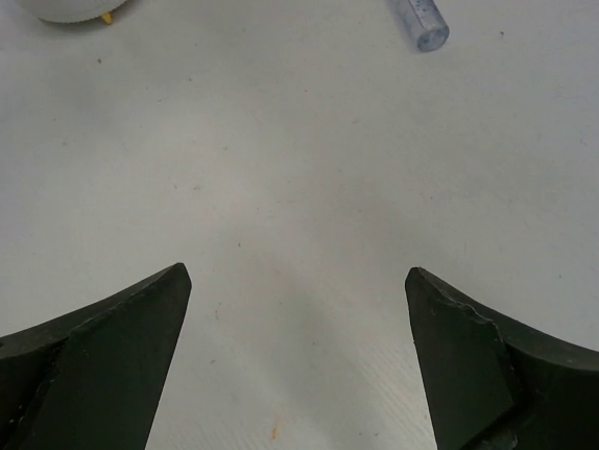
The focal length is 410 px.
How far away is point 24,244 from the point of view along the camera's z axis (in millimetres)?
344

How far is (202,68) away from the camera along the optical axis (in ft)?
1.352

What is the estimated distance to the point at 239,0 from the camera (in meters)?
0.452

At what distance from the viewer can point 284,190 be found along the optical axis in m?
0.342

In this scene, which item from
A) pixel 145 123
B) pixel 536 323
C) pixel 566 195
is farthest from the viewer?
pixel 145 123

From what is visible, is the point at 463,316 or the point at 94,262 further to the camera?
the point at 94,262

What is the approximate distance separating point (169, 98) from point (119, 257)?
0.164 meters

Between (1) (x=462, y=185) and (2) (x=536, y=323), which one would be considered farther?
(1) (x=462, y=185)

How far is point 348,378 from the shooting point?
275 millimetres

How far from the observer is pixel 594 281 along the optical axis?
286mm

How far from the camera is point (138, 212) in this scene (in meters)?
0.347

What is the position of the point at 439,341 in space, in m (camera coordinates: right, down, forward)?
(0.039, 0.033, 0.112)

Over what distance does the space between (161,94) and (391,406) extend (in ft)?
1.127

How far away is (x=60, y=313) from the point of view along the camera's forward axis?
0.315 metres

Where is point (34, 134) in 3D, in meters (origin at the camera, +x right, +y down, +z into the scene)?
(-0.252, -0.086, 0.396)

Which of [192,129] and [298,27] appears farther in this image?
[298,27]

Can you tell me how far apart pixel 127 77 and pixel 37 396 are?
0.410m

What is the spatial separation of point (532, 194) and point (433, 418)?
26.2 centimetres

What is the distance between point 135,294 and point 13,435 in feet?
0.161

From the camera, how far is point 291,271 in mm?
311

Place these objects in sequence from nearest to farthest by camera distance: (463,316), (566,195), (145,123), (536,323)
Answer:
(463,316), (536,323), (566,195), (145,123)

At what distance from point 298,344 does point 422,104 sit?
237 mm

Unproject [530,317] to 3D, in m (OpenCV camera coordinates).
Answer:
(0.163, 0.065, 0.279)
